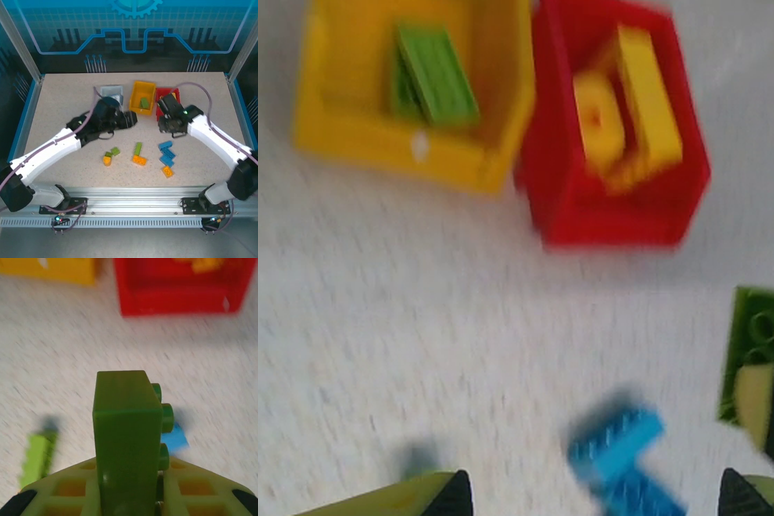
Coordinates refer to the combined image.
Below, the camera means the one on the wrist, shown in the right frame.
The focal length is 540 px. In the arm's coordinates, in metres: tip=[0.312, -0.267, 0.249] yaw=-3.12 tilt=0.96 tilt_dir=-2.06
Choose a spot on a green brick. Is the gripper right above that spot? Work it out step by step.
Green brick: pixel (431, 72)
Spot straight below the gripper: (338, 486)
Error right in the picture: about 0.012 m
Error up in the picture: about 0.245 m
Picture right, in the arm's axes = (cos(yaw), sin(yaw)) = (cos(-3.12), sin(-3.12)) = (-1.000, -0.022)
Picture up, in the arm's axes = (-sin(yaw), cos(yaw)) = (0.022, -1.000)
Move = error right * picture right + error up * picture up = 0.012 * (-1.000, -0.022) + 0.245 * (0.022, -1.000) = (-0.007, -0.245) m
Goal = tip + move = (0.312, -0.267) + (-0.007, -0.245) = (0.305, -0.512) m
Distance to move = sqrt((-0.007)^2 + (-0.245)^2) = 0.245 m
Lined up (within 0.02 m)? 0.245 >= 0.02, so no
